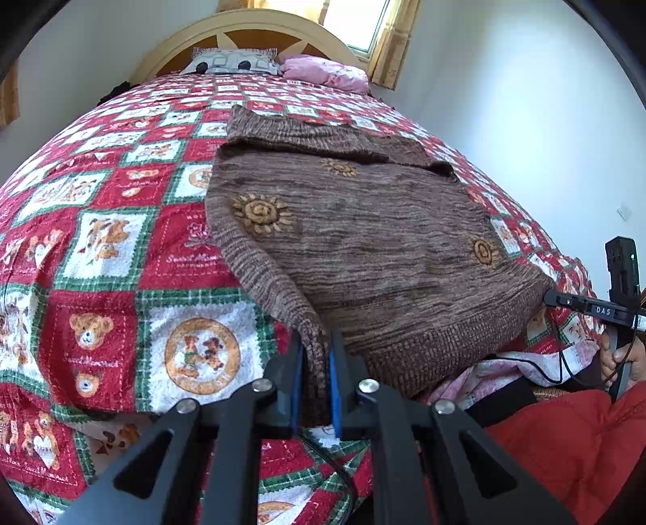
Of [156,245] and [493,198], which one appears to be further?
[493,198]

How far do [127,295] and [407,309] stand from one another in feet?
0.685

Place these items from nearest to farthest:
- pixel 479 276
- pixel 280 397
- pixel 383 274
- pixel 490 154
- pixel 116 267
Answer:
pixel 280 397, pixel 116 267, pixel 383 274, pixel 479 276, pixel 490 154

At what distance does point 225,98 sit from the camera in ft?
1.611

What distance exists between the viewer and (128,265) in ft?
0.473

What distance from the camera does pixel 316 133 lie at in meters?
0.380

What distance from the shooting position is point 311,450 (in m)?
0.132

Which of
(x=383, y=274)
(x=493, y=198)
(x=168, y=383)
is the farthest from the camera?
(x=493, y=198)

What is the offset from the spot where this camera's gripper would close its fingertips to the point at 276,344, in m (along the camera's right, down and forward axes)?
(-0.025, 0.009, 0.022)

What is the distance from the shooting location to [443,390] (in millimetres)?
164

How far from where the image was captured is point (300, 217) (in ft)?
0.711

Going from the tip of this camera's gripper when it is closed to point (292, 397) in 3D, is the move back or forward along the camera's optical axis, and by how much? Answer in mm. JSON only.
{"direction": "back", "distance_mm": 58}

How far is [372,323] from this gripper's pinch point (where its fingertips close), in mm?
58

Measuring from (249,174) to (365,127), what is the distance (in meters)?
0.481

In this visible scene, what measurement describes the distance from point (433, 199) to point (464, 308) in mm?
188

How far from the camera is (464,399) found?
19.1cm

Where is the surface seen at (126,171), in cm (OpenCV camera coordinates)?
(-22.7, -12.4, 21.2)

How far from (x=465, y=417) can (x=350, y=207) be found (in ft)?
0.732

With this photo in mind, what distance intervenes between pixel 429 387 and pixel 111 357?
0.754 feet

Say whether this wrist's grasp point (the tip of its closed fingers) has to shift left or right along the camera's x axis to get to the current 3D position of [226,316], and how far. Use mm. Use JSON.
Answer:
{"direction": "left", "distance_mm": 58}

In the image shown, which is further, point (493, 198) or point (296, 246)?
point (493, 198)

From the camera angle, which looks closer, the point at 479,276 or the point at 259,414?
the point at 259,414

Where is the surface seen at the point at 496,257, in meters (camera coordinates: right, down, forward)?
(0.245, -0.024, 0.270)

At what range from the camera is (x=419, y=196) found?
31.0 cm

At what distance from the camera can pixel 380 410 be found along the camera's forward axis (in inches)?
2.52

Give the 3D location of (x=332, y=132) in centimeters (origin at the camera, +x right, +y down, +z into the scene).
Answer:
(3.0, -26.3, 40.1)
